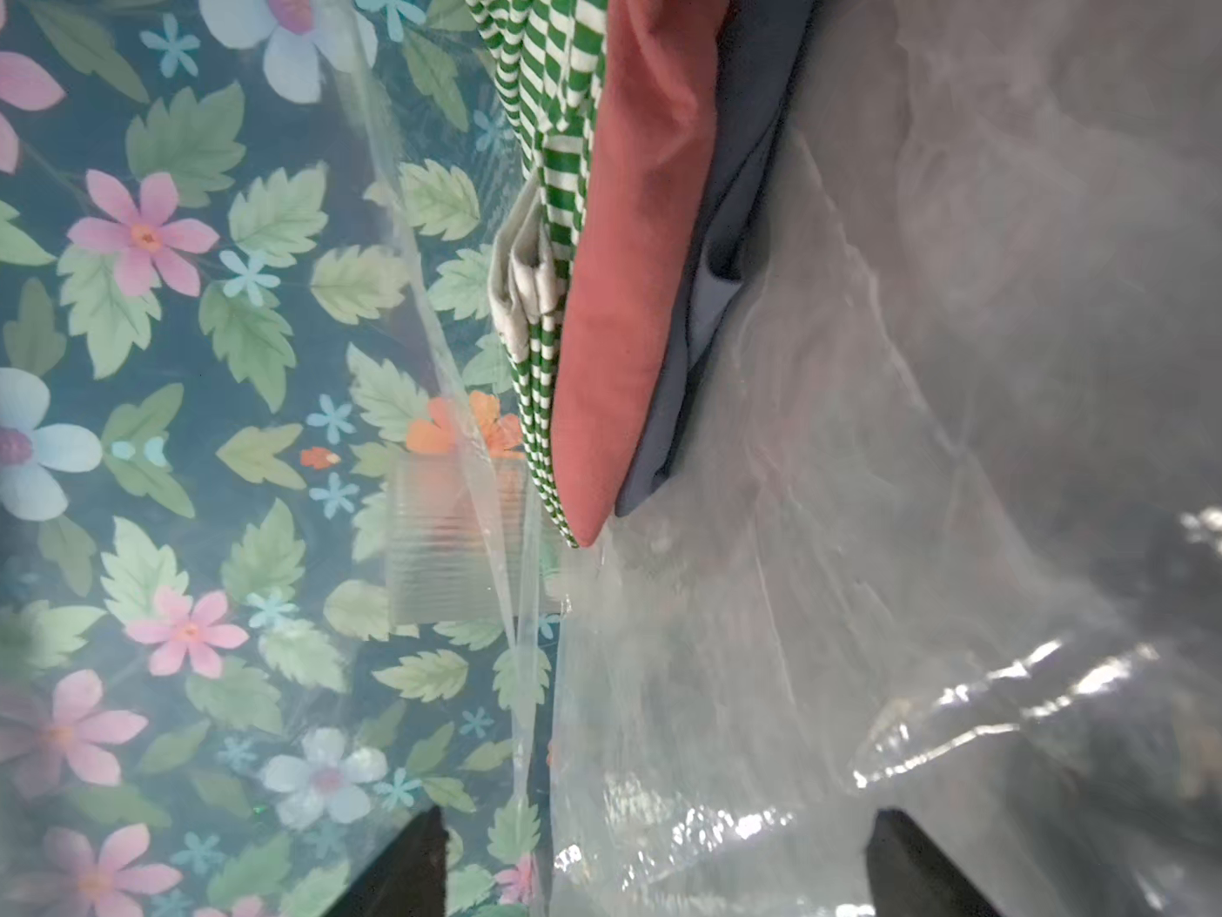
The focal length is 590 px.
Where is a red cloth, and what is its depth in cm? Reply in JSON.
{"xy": [653, 143], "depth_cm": 12.7}
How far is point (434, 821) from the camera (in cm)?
10.0
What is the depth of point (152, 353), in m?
0.376
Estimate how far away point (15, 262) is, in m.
0.343
